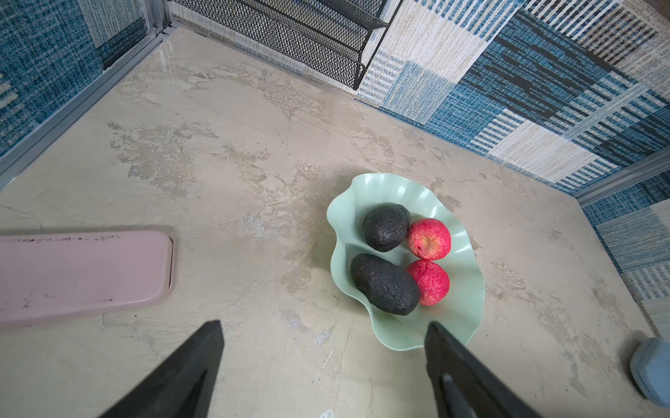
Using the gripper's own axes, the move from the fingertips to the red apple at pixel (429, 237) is 15cm right, 10cm down and 20cm forward.
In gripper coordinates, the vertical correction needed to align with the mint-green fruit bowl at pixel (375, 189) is 5cm down.
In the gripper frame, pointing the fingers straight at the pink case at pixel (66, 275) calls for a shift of 22cm left and 6cm down.
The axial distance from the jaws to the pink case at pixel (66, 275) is 10cm.
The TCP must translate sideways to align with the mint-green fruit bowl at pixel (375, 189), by 8cm right.
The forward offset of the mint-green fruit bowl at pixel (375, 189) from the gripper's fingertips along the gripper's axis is 26cm.
